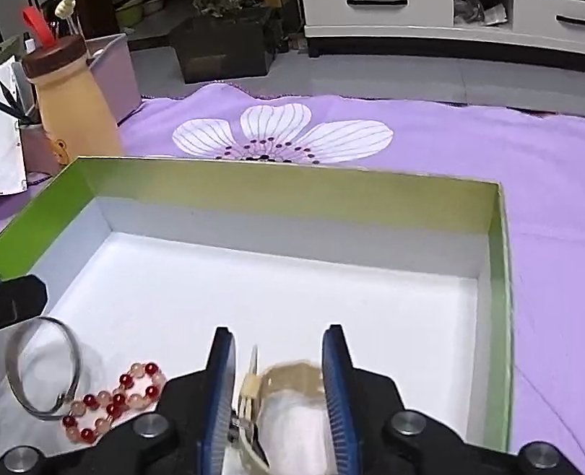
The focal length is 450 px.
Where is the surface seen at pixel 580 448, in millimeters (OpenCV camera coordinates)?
(142, 105, 167)

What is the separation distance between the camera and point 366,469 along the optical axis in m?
0.070

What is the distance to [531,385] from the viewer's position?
199 mm

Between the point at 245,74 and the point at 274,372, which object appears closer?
the point at 274,372

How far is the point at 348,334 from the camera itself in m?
0.240

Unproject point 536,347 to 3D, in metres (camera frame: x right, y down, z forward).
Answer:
(0.135, 0.061, 0.215)

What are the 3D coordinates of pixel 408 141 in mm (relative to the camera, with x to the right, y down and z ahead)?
(105, -86, 385)

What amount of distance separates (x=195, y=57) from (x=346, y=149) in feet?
5.071

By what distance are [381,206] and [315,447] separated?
0.427 ft

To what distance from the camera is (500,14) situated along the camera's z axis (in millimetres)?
1475

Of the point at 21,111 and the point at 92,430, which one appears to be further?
the point at 21,111

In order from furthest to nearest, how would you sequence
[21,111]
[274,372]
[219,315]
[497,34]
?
1. [497,34]
2. [21,111]
3. [219,315]
4. [274,372]

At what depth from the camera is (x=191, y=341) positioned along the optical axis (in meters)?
0.250

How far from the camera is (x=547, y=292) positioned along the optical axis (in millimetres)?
241

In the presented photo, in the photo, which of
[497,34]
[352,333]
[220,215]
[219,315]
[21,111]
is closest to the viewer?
[352,333]

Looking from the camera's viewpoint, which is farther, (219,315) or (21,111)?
(21,111)

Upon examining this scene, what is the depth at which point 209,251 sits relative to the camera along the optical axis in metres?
0.305

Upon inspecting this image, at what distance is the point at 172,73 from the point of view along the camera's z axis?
6.227 ft

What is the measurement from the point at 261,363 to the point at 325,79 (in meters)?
1.530

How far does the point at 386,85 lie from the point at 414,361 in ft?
4.773

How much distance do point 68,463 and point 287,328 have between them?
0.183 meters

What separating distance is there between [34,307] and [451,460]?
0.177 meters

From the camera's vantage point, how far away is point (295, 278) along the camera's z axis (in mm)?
277
